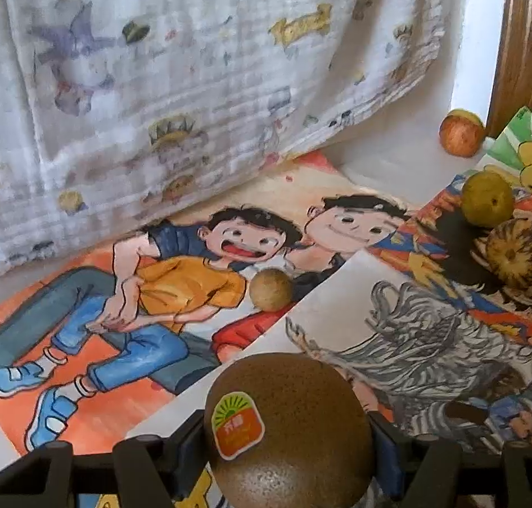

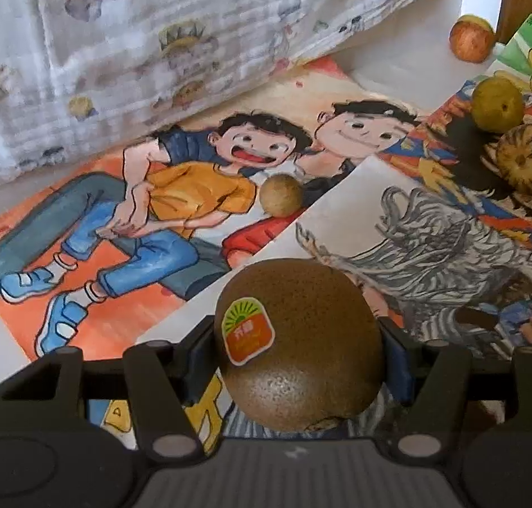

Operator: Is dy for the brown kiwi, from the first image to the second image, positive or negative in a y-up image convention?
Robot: positive
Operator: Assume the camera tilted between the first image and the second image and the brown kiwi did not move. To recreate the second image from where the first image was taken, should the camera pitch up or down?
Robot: down
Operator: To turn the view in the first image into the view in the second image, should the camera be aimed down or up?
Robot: down
